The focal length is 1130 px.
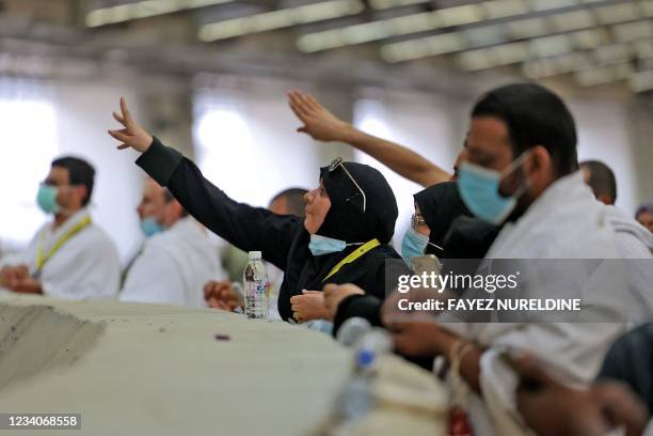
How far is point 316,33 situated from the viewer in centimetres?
1789

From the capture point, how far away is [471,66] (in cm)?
2069

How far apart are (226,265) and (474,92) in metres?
13.0

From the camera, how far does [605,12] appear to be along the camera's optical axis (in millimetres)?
17969

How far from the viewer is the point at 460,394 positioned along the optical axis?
253 centimetres

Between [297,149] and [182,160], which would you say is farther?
[297,149]

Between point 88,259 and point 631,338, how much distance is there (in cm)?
567

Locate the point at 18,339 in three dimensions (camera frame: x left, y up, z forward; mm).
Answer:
(1330, -523, 4895)

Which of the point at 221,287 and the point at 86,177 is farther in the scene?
the point at 86,177

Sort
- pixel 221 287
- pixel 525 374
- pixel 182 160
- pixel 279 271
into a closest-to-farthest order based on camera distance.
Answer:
pixel 525 374 < pixel 182 160 < pixel 221 287 < pixel 279 271

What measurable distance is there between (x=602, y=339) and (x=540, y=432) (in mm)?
238

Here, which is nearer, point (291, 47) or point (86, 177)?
point (86, 177)

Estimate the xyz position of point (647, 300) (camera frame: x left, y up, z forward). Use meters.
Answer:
(-0.93, -0.24, 3.28)

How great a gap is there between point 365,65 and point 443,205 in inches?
601

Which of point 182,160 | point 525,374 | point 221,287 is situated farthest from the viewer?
point 221,287

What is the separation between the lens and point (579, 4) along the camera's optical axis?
16812 mm

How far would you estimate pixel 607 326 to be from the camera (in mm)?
2410

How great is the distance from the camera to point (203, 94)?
16.8 m

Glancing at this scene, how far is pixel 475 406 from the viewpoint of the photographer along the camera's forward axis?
8.21 ft

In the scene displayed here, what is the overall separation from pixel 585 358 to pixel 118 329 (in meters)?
1.59

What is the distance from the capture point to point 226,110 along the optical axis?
1714 cm

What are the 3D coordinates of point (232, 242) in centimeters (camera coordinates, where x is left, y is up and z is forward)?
(38, -10, 456)

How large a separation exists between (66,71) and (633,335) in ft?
44.0
